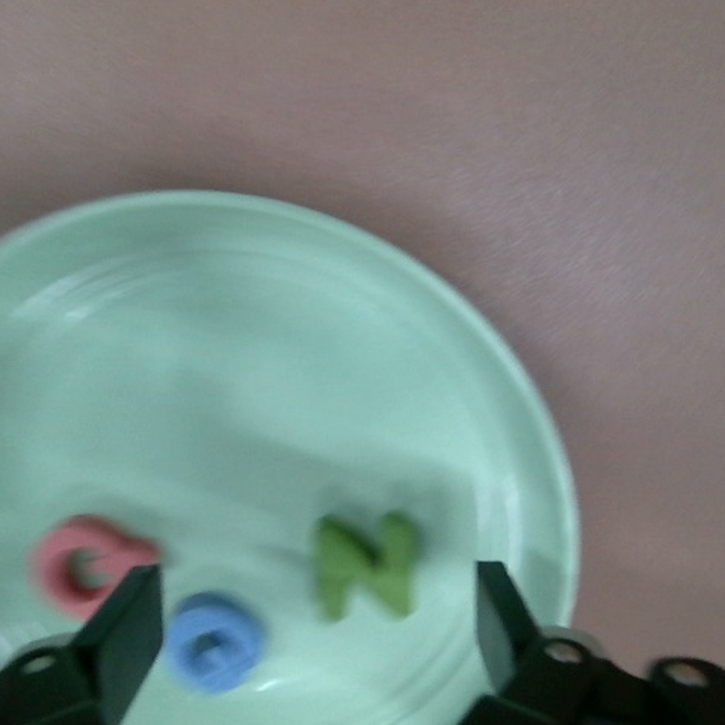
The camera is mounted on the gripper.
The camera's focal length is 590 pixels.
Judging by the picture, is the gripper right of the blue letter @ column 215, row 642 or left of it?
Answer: right
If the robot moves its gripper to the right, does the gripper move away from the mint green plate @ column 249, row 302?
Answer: yes
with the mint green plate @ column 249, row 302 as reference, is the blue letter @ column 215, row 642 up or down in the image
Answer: down
